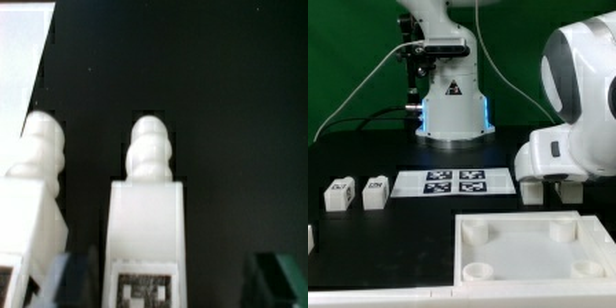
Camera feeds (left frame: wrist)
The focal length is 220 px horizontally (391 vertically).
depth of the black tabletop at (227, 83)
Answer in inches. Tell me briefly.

It's roughly 6.0 in from the lens.

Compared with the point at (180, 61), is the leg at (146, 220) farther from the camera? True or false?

false

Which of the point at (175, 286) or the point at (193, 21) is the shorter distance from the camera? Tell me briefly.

The point at (175, 286) is closest.

